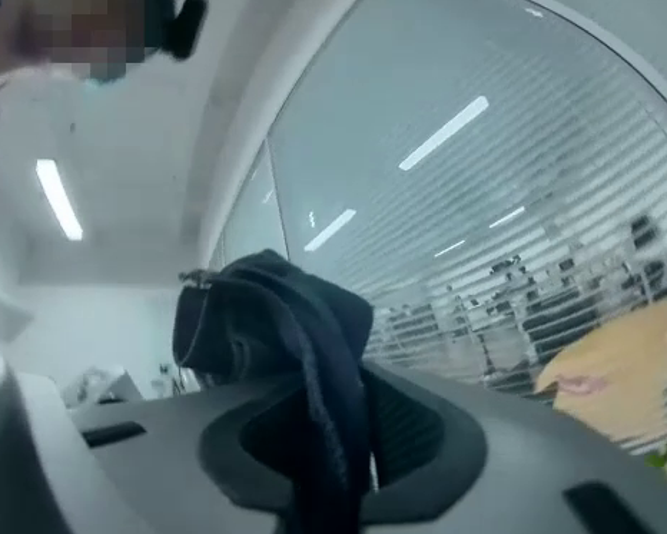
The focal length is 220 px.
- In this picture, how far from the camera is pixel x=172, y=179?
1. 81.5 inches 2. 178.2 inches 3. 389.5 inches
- 1. 81.5 inches
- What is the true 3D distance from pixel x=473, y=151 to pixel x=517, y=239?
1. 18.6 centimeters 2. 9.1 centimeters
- 1. 18.6 centimeters
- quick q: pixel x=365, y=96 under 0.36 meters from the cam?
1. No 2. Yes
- 1. No
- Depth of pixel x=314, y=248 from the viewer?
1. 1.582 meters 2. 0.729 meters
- 2. 0.729 meters
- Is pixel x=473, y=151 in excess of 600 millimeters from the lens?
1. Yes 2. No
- 2. No
